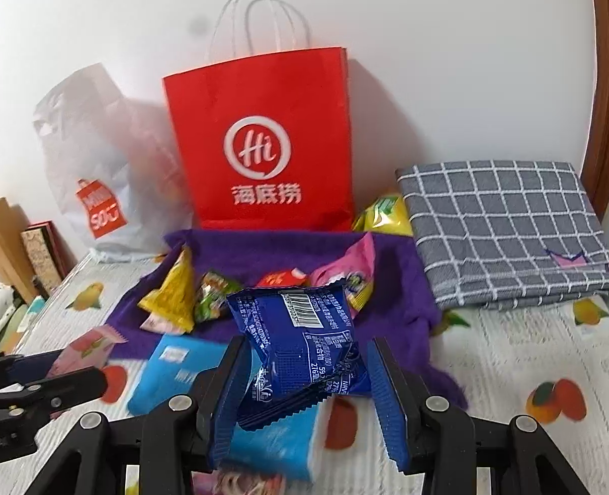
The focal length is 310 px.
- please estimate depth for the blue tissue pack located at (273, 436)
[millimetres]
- In this image, the depth of the blue tissue pack located at (273, 436) is roughly 174 millimetres.
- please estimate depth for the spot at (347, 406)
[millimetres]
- In this image, the depth of the spot at (347, 406) is roughly 242 millimetres.
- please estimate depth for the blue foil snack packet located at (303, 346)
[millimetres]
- In this image, the depth of the blue foil snack packet located at (303, 346) is roughly 104 millimetres.
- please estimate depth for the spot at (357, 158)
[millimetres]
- In this image, the depth of the spot at (357, 158) is roughly 469 millimetres.
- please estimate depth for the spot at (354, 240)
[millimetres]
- In this image, the depth of the spot at (354, 240) is roughly 402 millimetres.
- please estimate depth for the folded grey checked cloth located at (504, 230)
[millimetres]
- In this image, the depth of the folded grey checked cloth located at (504, 230) is roughly 360 millimetres.
